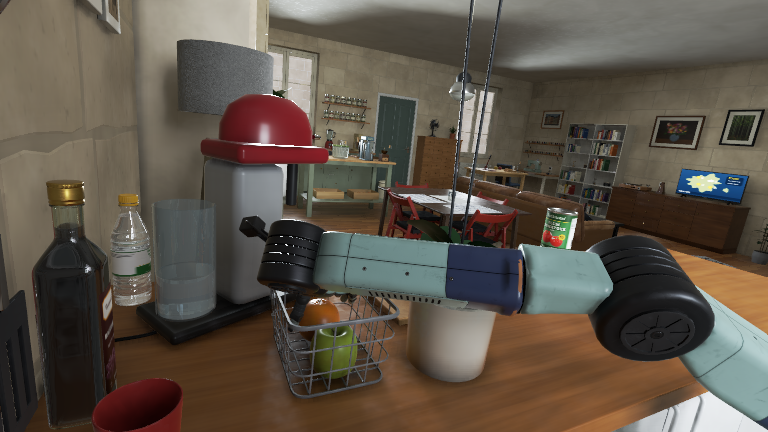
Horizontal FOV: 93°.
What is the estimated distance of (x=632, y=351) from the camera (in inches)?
14.62

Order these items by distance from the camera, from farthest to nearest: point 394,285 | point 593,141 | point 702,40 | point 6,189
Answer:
point 593,141 > point 702,40 > point 6,189 > point 394,285

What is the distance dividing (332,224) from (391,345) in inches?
178.07

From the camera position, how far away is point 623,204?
7002mm

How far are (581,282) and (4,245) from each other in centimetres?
63.4

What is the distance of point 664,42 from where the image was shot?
5274mm

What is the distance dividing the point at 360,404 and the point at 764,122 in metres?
7.888

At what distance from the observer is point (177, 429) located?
1.196 feet

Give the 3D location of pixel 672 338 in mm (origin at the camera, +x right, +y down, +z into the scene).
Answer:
(276, 117, 352)

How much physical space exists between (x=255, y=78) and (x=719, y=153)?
306.15 inches

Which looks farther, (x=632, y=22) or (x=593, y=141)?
(x=593, y=141)

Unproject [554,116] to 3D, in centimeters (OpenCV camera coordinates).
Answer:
(413.8, -241.5, 892.5)

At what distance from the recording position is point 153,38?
1.203 meters

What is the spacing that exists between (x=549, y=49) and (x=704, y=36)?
203.0 centimetres

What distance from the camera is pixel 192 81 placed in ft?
3.337

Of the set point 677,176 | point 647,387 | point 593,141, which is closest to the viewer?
point 647,387

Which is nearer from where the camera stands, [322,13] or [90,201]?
[90,201]

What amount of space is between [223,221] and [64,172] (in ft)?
0.823

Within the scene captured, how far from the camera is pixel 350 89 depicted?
7512mm

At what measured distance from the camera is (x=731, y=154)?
5936mm

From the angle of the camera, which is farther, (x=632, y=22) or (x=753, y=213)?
(x=753, y=213)

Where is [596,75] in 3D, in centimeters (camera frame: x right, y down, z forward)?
(454.5, -300.5, 786.5)

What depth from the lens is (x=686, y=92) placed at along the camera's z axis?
21.282ft
